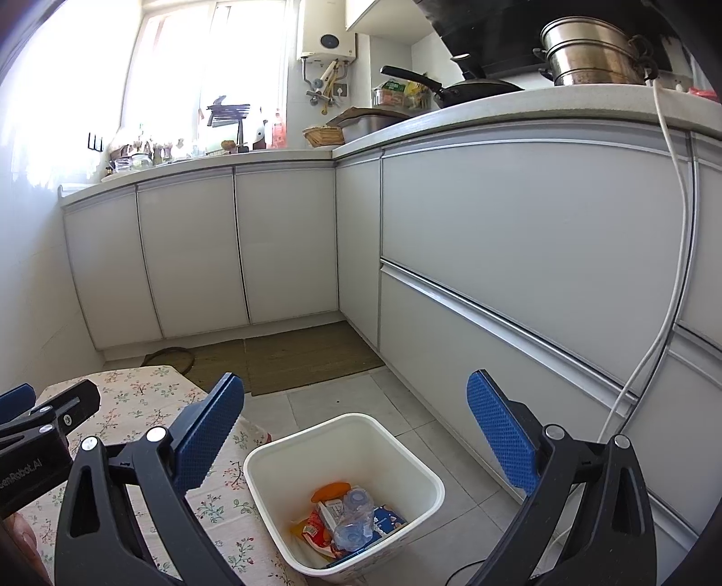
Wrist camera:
Based on this photo, what's the distance between point [432, 295] and point [530, 264]?
a) 5.8cm b) 12.4cm c) 26.6cm
c)
quick check: point [270, 121] or point [291, 214] closer to cam?
a) point [291, 214] b) point [270, 121]
a)
Need depth of point [158, 384] from the camera.
a) 46.3cm b) 31.7cm c) 14.9cm d) 21.7cm
a)
From the camera, how far is point [530, 264]?
a) 53.7cm b) 23.7cm c) 35.7cm d) 80.7cm
c)
What's the camera's distance to point [316, 285]?
a) 13.9cm b) 28.3cm c) 57.7cm d) 117.5cm
d)
Let me know the depth of point [274, 227].
a) 102.4cm b) 57.4cm
a)
